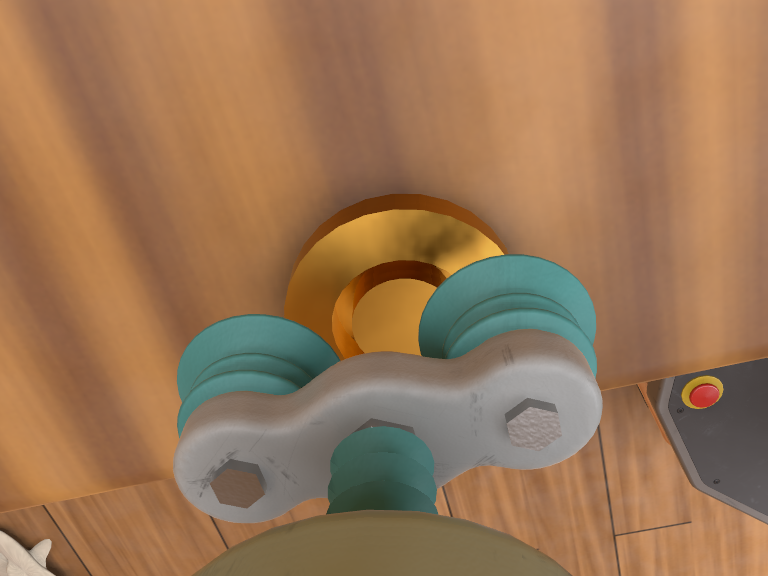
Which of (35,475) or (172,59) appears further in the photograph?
(35,475)

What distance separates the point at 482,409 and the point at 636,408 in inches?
44.39

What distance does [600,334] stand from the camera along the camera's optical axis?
0.189 m

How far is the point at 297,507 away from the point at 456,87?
1.193 m

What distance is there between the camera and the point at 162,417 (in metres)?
0.202

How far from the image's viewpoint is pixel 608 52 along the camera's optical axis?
0.503ft

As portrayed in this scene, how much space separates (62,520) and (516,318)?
1369 millimetres

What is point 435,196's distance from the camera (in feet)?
0.556

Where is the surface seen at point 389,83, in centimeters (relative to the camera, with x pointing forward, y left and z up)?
(15.6, -0.1, 4.6)

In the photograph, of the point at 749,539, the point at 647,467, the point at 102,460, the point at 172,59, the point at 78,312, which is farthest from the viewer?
the point at 749,539

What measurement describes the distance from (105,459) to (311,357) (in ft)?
0.372

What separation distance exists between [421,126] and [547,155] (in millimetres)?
31

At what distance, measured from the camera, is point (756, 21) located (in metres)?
0.150

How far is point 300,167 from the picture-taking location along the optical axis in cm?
16.6

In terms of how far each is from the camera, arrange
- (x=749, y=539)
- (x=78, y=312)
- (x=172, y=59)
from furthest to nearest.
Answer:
(x=749, y=539)
(x=78, y=312)
(x=172, y=59)

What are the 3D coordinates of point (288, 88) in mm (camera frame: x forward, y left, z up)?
(157, 21, 45)

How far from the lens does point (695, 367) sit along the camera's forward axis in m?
0.195

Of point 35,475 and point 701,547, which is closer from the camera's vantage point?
point 35,475

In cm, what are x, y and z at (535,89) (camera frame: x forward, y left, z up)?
(15.7, -3.4, 4.5)

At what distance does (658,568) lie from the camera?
1332mm

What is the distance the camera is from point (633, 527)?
1279 mm

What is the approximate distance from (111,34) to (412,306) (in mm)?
91

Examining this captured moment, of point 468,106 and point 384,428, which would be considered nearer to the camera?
point 384,428
